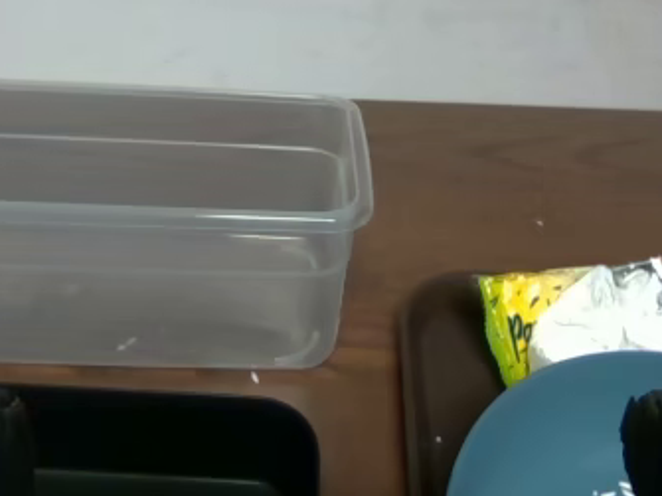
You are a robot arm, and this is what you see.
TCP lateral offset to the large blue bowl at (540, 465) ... 87 millimetres right
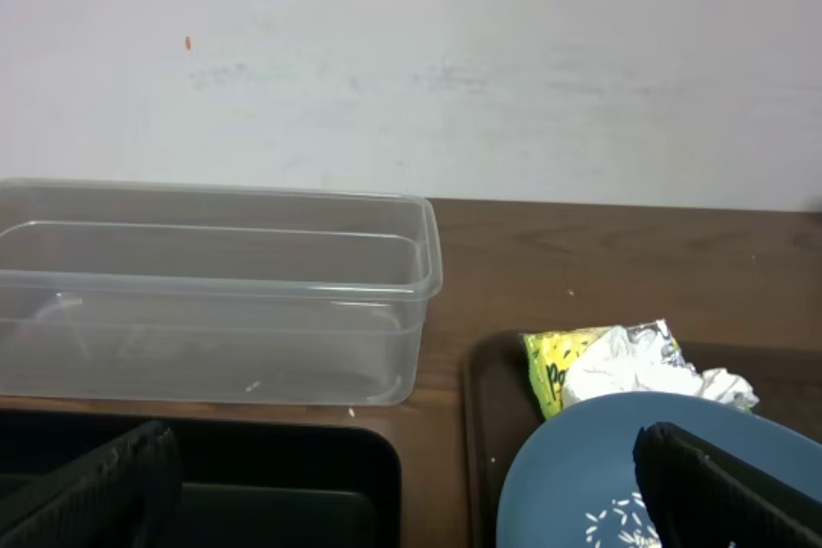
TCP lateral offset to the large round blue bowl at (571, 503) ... 86 millimetres right
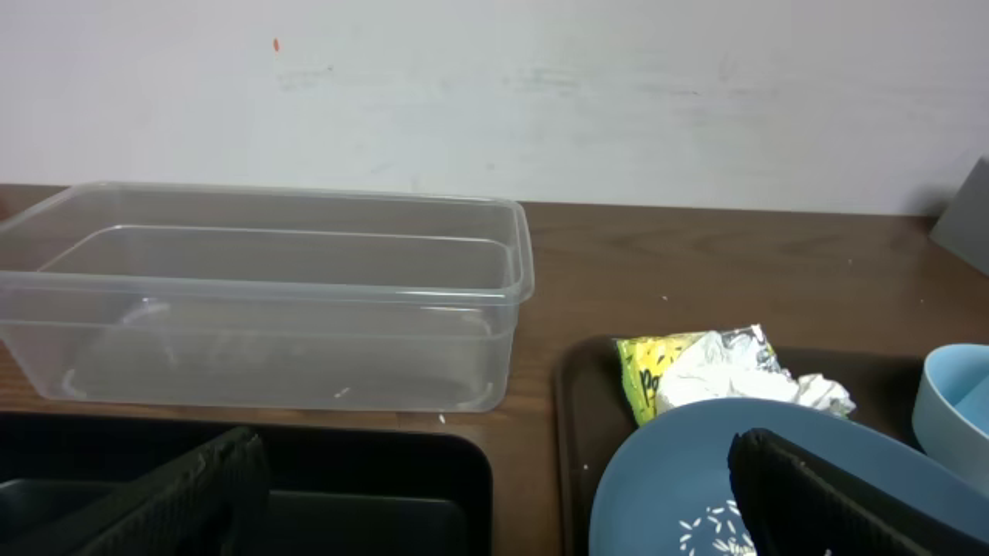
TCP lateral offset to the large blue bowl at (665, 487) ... 87 millimetres right
